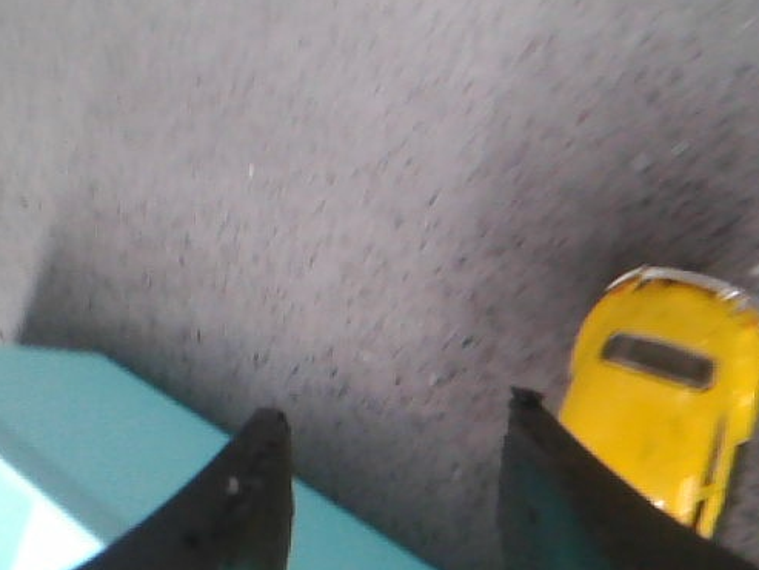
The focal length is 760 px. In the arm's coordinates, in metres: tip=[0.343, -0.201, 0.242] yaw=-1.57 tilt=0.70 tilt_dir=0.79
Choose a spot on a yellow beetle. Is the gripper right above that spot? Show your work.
Yellow beetle: pixel (673, 345)
Going straight down, the gripper lands at: (589, 442)
Offset right in the image ~ 0.029 m
Offset up in the image ~ 0.026 m
Image right, in the arm's axes = (cos(yaw), sin(yaw)) = (cos(-1.57), sin(-1.57)) = (0.001, -1.000)
Image up, in the arm's axes = (-sin(yaw), cos(yaw)) = (1.000, 0.001)
Move = offset right * image right + offset up * image up = 0.029 * (0.001, -1.000) + 0.026 * (1.000, 0.001) = (0.026, -0.029) m
New position = tip + move = (0.343, -0.201) + (0.026, -0.029) = (0.369, -0.230) m
Distance to move = sqrt(0.026**2 + (-0.029)**2) = 0.039 m
Lined up (within 0.02 m)? 0.039 >= 0.02, so no
